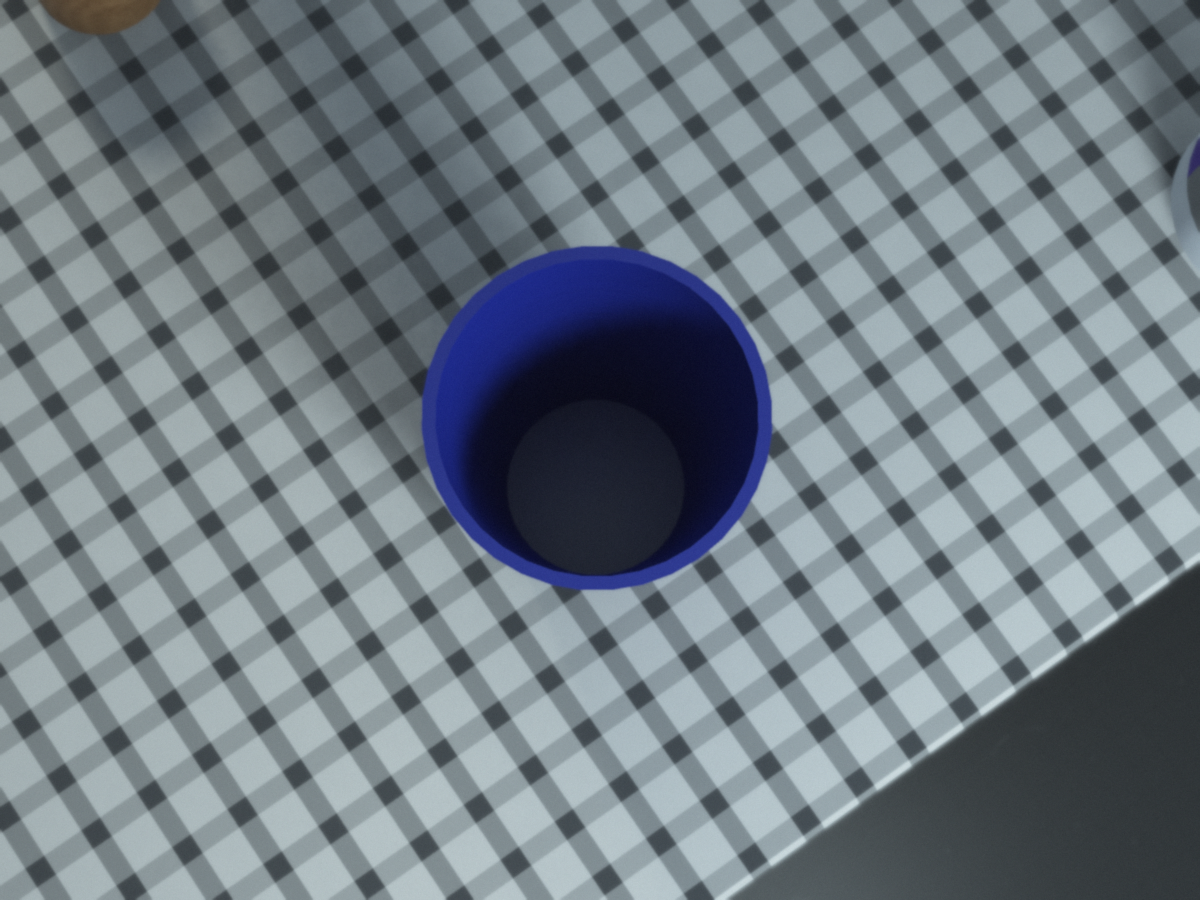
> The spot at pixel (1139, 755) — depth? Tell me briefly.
Maybe 1390 millimetres.
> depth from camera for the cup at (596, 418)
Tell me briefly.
Maybe 523 millimetres.
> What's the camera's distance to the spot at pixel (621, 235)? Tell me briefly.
It's 536 millimetres away.
